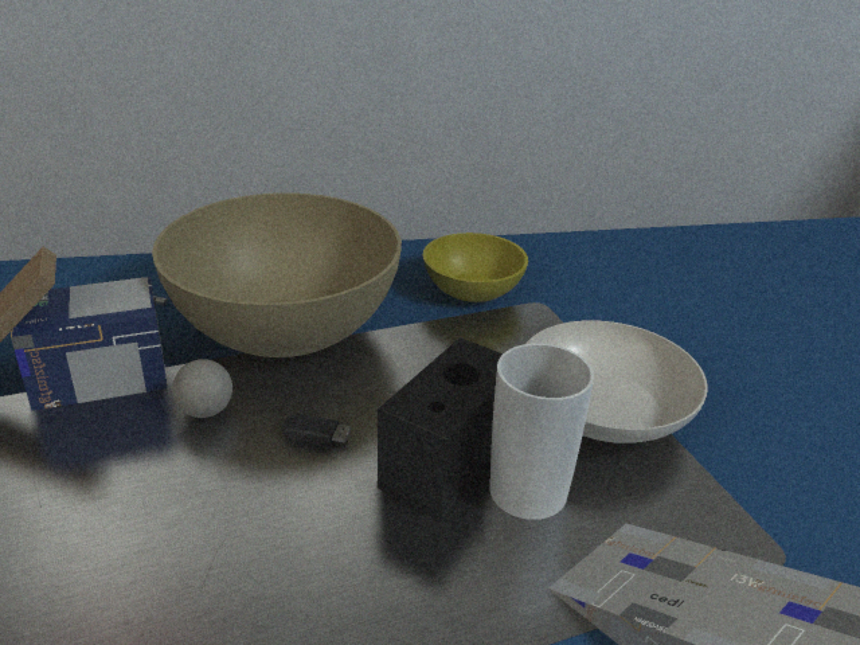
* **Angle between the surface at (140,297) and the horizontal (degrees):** 0
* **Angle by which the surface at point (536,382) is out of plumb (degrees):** 1
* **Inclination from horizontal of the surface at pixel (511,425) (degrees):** 89
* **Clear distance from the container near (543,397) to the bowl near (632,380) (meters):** 0.013
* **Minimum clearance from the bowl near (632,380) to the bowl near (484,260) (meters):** 0.080
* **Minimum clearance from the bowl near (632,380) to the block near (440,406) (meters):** 0.010
